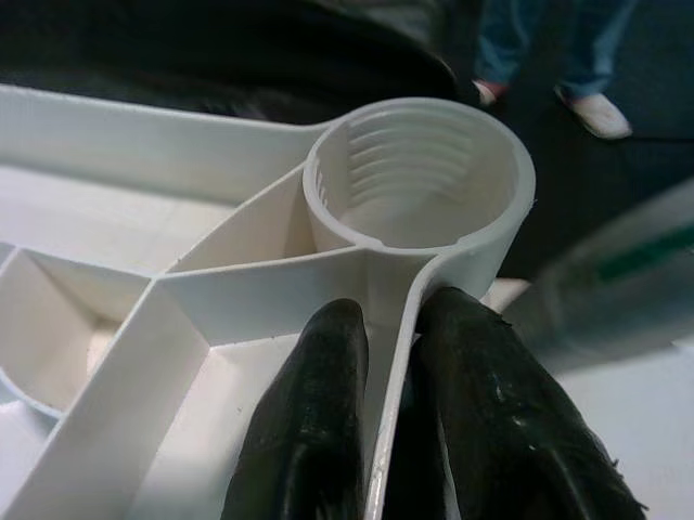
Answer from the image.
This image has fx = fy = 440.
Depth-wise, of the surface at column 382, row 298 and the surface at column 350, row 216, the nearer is the surface at column 382, row 298.
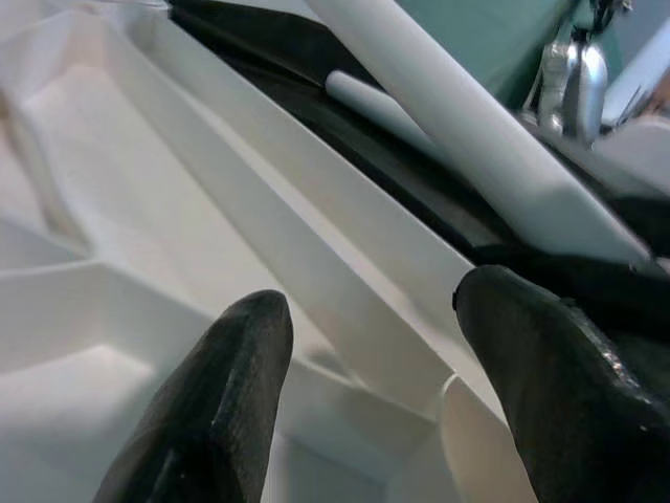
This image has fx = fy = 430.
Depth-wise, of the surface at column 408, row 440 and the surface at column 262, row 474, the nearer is the surface at column 262, row 474.
